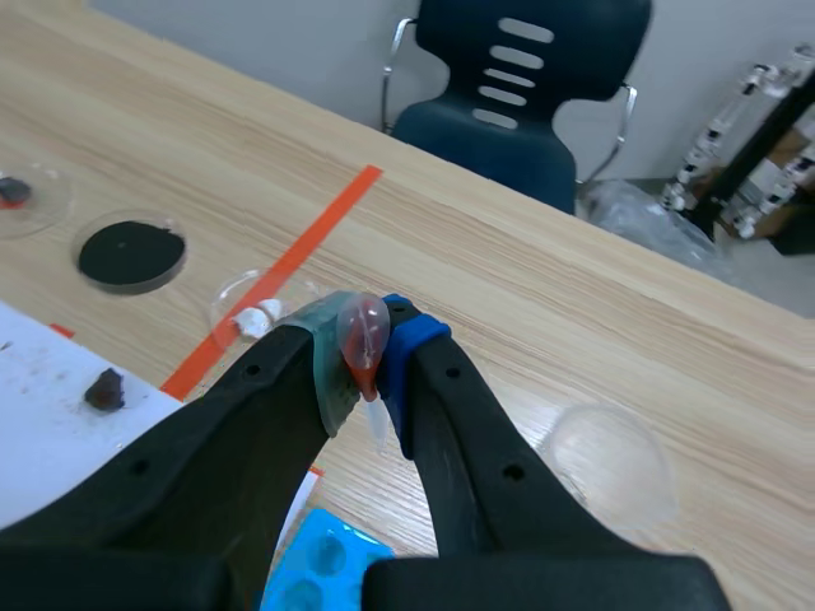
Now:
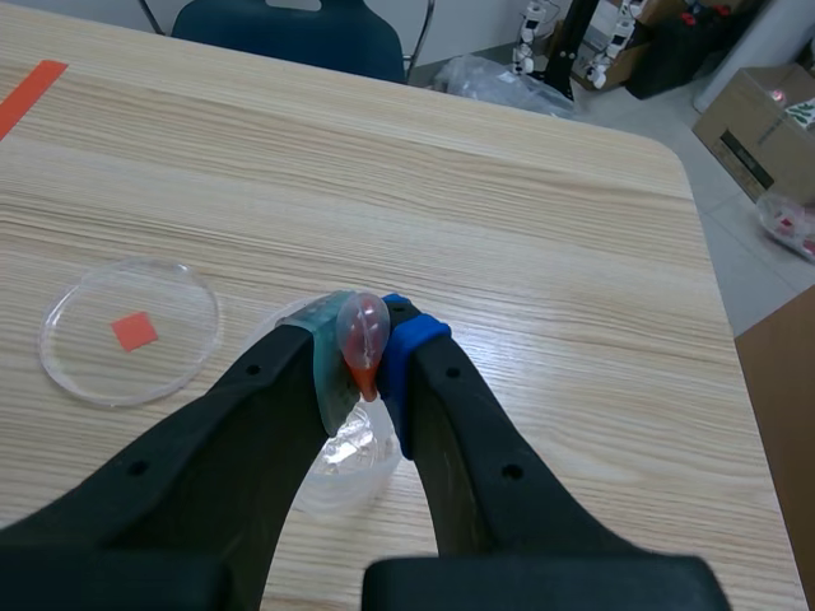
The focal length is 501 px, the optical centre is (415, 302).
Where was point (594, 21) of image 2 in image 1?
[752, 176]
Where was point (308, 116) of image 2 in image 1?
[543, 246]
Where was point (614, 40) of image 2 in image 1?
[770, 198]
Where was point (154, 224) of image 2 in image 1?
[435, 304]
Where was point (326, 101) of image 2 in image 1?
[557, 236]
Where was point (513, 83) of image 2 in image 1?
[660, 216]
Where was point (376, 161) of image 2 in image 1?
[591, 293]
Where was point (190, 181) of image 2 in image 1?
[459, 277]
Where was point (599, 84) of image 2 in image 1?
[745, 234]
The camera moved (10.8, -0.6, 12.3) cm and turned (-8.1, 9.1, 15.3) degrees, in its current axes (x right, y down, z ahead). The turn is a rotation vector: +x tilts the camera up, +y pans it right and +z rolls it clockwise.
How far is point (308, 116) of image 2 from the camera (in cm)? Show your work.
Same point in image 1: (543, 246)
Lens distortion: small
Corrected for the turn = (543, 246) rotated by (8.1, -9.1, -15.3) degrees = (436, 154)
Parallax in x = 436 - 308 = 128 px
Pixels from centre = 436 - 415 = 21 px
Depth = (focal length · move right - pixels from centre · move ahead) / parallax = (501 · 10.8 - 21 · 12.3) / 128 = (5410.8 - 258.3) / 128 = 5152.5 / 128 = 40.3 cm
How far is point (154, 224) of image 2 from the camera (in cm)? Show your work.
Same point in image 1: (435, 304)
Lens distortion: small
Corrected for the turn = (435, 304) rotated by (8.1, -9.1, -15.3) degrees = (346, 238)
Parallax in x = 346 - 154 = 192 px
Pixels from centre = 346 - 415 = -69 px
Depth = (focal length · move right - pixels from centre · move ahead) / parallax = (501 · 10.8 - (-69) · 12.3) / 192 = (5410.8 - (-848.7)) / 192 = 6259.5 / 192 = 32.6 cm
